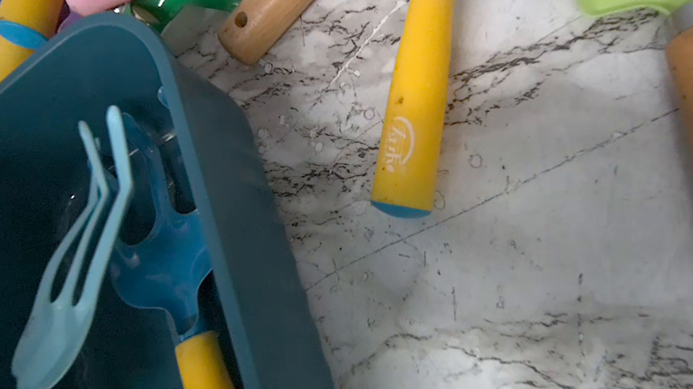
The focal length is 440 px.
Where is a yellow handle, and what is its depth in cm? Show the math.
Pixel: (406, 172)
Endpoints: (393, 75), (447, 83)
Size in pixels = √((447 − 393)² + (83 − 75)²) = 55 px
Actual size ≈ 2.1 cm
Depth = focal length × actual size ÷ size in pixels = 440 × 2.1 ÷ 55 = 16.8 cm
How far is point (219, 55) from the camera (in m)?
0.24
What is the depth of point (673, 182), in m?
0.16
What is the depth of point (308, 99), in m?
0.22
